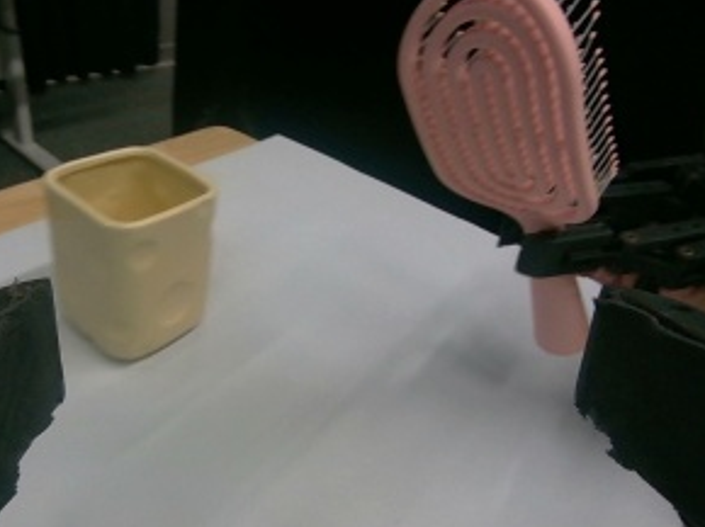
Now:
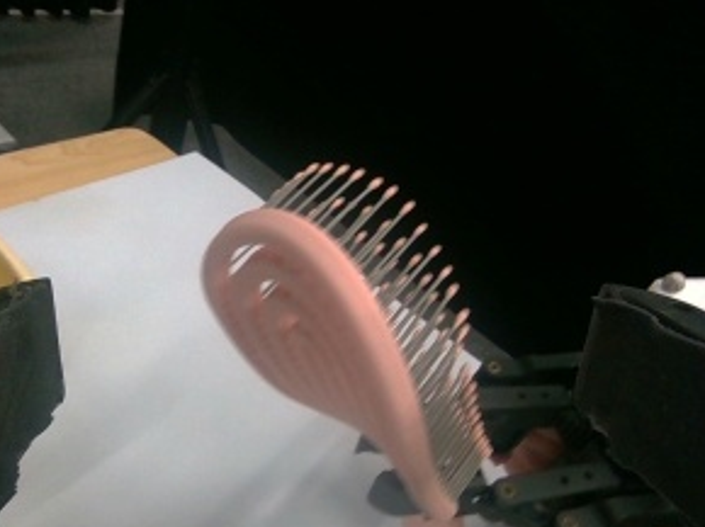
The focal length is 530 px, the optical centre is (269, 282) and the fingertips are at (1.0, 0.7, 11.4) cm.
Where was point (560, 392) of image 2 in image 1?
[661, 184]
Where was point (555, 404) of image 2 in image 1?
[658, 191]
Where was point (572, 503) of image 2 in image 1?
[686, 240]
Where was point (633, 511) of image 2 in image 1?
out of view
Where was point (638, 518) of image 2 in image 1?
out of view
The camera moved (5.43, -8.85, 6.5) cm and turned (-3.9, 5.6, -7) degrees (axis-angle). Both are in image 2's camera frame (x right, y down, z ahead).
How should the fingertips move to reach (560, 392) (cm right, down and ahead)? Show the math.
Same point in image 1: (661, 184)
Lens distortion: small
Without the rotation = (661, 184) rotated by (3.9, -5.6, 7) degrees = (600, 197)
Shift in y = 197 - 392 = -195 px
Pixels from centre = 197 - 282 = -85 px
Depth = (focal length × move down - pixels from centre × move ahead) / shift = (530 × (-8.85) - (-85) × 6.5) / (-195) = (-4690.5 - (-552.5)) / (-195) = -4138 / (-195) = 21.2 cm
Right of the camera = (x - centre x) × depth / focal length = (560 - 269) × 21.2 / 530 = 11.6 cm
Down from the camera = (y - centre y) × depth / focal length = (392 - 282) × 21.2 / 530 = 4.4 cm
Offset = (right, down, depth) - fingertips = (11.6, 4.4, 21.2) - (1.0, 0.7, 11.4) = (10.6, 3.7, 9.8) cm
Is that point where the fingertips would close? no
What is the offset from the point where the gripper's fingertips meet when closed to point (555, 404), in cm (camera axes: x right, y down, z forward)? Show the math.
Same point in image 1: (658, 191)
Lens distortion: small
Without the rotation = (658, 191) rotated by (3.9, -5.6, 7) degrees = (597, 203)
Shift in y = 203 - 404 = -201 px
Pixels from centre = 203 - 282 = -79 px
Depth = (focal length × move down - pixels from centre × move ahead) / shift = (530 × (-8.85) - (-79) × 6.5) / (-201) = (-4690.5 - (-513.5)) / (-201) = -4177 / (-201) = 20.8 cm
Right of the camera = (x - centre x) × depth / focal length = (555 - 269) × 20.8 / 530 = 11.2 cm
Down from the camera = (y - centre y) × depth / focal length = (404 - 282) × 20.8 / 530 = 4.8 cm
Offset = (right, down, depth) - fingertips = (11.2, 4.8, 20.8) - (1.0, 0.7, 11.4) = (10.2, 4.1, 9.4) cm
Is that point where the fingertips would close? no
